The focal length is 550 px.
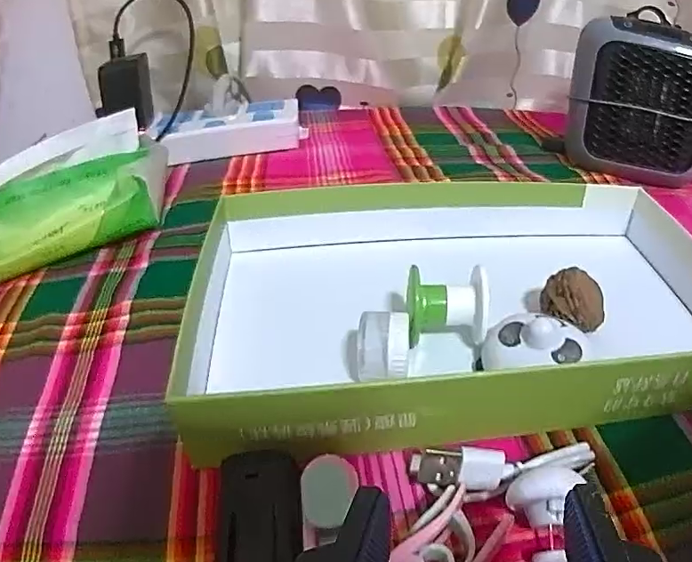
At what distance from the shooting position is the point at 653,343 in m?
0.224

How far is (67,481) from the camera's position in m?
0.180

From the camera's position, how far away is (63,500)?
0.567 feet

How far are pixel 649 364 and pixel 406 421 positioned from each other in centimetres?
8.8

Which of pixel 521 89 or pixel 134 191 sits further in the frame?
pixel 521 89

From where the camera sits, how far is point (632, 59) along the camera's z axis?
346 mm

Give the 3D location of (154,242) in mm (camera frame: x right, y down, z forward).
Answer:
(-119, -26, 323)

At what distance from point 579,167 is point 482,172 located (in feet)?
0.305

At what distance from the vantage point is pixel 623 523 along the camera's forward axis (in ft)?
0.490

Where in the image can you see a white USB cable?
[477, 469]

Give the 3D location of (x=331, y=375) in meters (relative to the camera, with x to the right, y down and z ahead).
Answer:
(-0.006, 0.037, 0.217)

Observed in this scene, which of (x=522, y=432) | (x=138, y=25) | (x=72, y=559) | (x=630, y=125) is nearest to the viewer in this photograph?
(x=72, y=559)

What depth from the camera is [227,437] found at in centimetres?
17.2

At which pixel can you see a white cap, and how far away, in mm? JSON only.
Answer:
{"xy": [379, 344], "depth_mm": 196}

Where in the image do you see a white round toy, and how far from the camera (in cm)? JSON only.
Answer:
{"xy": [536, 344], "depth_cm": 19.5}

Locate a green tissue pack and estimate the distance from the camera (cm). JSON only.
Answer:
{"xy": [68, 202], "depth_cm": 31.2}

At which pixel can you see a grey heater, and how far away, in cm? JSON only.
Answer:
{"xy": [646, 100], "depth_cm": 35.7}

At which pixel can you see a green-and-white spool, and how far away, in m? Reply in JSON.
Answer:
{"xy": [446, 298], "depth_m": 0.217}

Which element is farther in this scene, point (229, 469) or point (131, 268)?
point (131, 268)

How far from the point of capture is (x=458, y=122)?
0.512m

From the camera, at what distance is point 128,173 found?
1.043 feet

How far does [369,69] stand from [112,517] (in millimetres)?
472

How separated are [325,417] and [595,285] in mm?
133
